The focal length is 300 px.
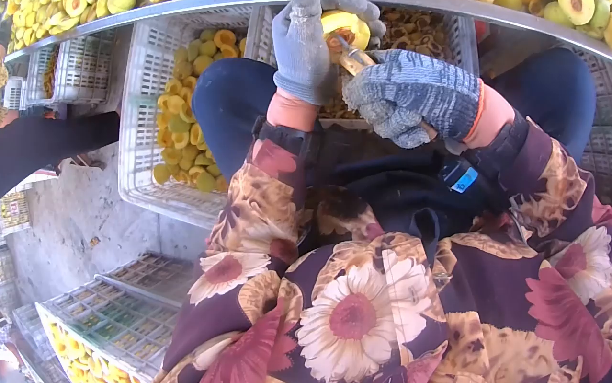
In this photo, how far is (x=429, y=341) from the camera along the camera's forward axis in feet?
0.524

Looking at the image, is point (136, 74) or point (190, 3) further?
point (136, 74)

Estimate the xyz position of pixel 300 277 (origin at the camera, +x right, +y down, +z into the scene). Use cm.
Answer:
(-0.5, 7.9, 26.4)

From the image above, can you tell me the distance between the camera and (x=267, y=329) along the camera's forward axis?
19.5cm

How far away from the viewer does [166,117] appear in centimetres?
71.9

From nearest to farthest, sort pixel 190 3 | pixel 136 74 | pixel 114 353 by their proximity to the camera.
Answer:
1. pixel 190 3
2. pixel 114 353
3. pixel 136 74

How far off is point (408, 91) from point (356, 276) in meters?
0.150

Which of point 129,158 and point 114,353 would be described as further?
point 129,158

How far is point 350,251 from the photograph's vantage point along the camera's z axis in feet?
0.833

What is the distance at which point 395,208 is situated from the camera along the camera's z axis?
0.317 m

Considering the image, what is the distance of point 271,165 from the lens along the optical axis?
29.4 cm

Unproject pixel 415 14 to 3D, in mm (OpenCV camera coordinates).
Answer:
(274, -422, 589)

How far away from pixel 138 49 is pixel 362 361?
0.781 metres

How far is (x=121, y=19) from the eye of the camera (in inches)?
15.49

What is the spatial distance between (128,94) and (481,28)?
33.84 inches

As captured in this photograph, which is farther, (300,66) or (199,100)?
(199,100)

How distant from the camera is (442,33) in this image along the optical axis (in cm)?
55.3

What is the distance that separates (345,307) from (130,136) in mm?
701

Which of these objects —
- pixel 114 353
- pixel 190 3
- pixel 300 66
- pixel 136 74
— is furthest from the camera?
pixel 136 74

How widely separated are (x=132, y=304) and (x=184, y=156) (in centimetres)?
46.1

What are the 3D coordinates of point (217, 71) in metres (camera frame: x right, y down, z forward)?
(-0.125, -0.167, 0.376)

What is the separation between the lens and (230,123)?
0.389 metres

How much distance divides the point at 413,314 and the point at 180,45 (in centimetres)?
89.1
